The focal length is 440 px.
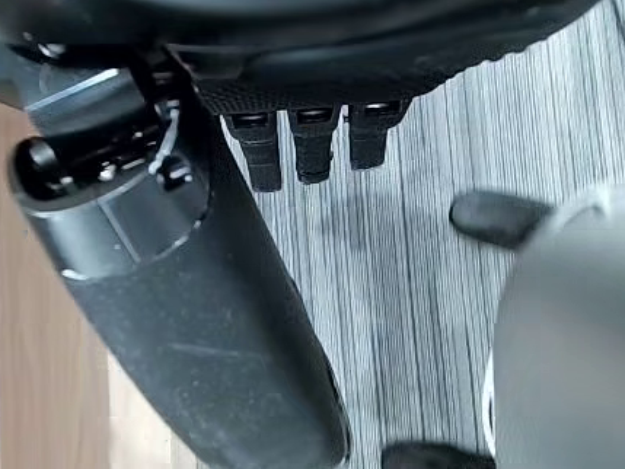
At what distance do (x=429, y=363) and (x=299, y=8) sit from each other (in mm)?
583

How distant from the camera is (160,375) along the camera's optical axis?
7.4cm

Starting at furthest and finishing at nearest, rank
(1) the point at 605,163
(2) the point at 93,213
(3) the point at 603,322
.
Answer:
(1) the point at 605,163 → (3) the point at 603,322 → (2) the point at 93,213

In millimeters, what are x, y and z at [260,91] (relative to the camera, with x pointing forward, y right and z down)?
(68, -8, -23)

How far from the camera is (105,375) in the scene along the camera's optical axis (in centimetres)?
58.9

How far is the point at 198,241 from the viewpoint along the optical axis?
2.58 inches

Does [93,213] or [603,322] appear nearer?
[93,213]

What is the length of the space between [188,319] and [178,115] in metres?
0.032

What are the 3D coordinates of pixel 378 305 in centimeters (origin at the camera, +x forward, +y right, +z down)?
(59.8, 8.4, 9.3)

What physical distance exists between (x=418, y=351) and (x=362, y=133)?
0.508 meters

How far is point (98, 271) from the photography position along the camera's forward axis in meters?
0.062

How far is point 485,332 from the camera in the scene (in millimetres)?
564

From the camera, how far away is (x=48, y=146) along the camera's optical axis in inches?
2.37

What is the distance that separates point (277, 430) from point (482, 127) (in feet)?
1.814

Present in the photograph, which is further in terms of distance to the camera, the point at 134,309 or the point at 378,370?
the point at 378,370

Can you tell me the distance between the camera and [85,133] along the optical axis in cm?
5.9

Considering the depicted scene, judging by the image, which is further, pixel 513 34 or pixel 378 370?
pixel 378 370

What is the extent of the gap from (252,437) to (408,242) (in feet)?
1.713

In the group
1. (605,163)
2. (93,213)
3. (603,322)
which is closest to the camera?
(93,213)

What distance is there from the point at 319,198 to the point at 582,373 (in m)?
0.476

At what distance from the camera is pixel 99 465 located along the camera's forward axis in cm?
59.1

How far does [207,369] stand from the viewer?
7.5cm

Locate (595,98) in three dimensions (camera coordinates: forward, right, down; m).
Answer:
(0.539, 0.318, -0.156)
